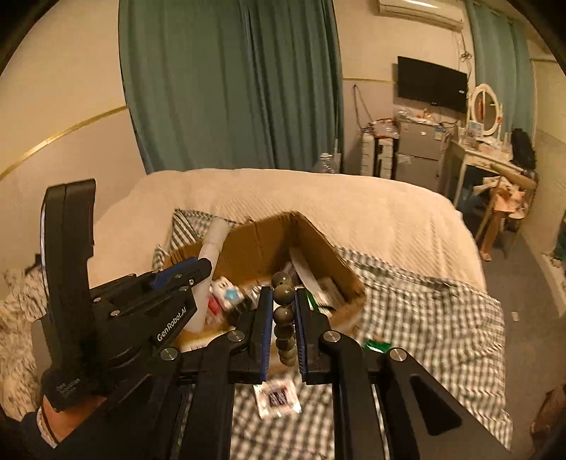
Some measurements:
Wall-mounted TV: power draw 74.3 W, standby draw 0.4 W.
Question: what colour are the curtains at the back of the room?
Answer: teal green

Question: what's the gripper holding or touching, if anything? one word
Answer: beads

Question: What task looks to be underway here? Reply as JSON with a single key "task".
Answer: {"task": "moving small items into or out of a cardboard box on a bed"}

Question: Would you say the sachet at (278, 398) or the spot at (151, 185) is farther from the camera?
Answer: The spot at (151, 185) is the more distant one.

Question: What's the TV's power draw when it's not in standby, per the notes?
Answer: 74.3 W

